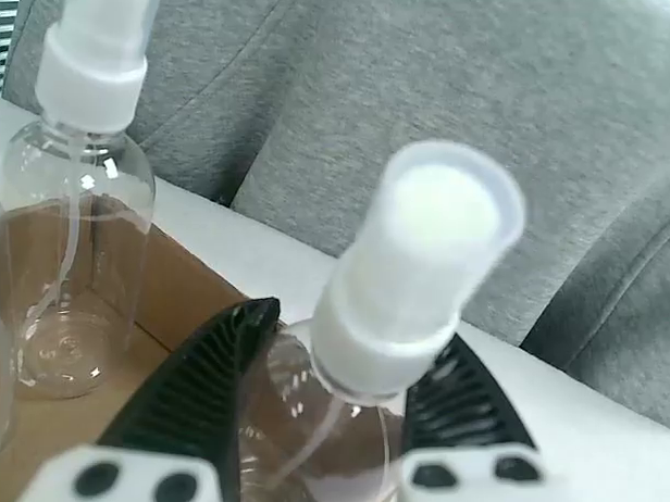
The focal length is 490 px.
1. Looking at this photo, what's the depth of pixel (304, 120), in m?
Roughly 0.257 m
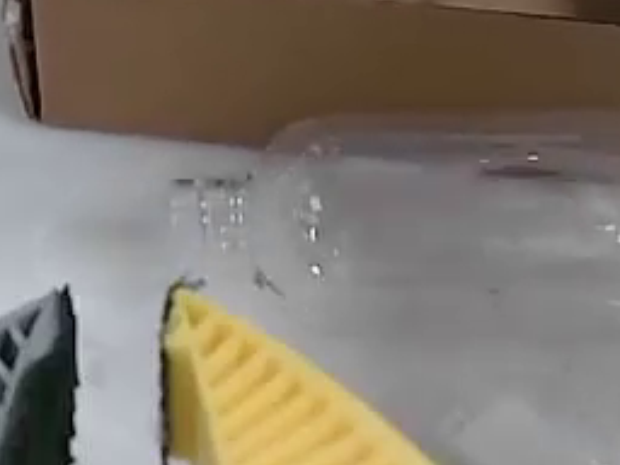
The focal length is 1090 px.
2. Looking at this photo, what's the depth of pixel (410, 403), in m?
Roughly 0.243 m
